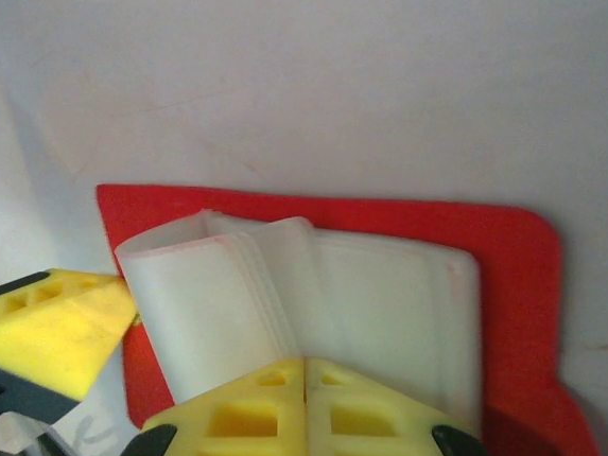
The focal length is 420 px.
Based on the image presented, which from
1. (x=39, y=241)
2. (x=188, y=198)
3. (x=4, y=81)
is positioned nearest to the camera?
(x=188, y=198)

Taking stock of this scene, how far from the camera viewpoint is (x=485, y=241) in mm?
69

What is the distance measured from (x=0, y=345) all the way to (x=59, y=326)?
0.020m

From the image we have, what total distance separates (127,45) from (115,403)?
20.6cm

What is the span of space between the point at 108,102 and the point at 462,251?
123mm

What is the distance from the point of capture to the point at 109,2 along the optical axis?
0.391ft

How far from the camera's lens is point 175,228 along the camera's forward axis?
0.115m

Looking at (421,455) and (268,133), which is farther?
(268,133)

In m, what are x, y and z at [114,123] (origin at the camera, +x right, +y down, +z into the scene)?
(-0.064, -0.035, 0.139)

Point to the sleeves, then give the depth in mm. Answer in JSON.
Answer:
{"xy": [385, 293], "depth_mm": 83}

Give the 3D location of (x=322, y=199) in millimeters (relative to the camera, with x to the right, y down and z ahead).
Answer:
(4, -6, 89)

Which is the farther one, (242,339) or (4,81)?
(4,81)

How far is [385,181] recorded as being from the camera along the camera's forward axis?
0.079 metres

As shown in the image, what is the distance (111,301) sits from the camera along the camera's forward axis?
16.0 centimetres

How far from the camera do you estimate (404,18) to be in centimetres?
6.7

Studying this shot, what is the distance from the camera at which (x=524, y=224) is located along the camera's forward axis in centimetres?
6.4

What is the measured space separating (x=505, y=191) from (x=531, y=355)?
0.028m

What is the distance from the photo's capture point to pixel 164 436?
0.061 m
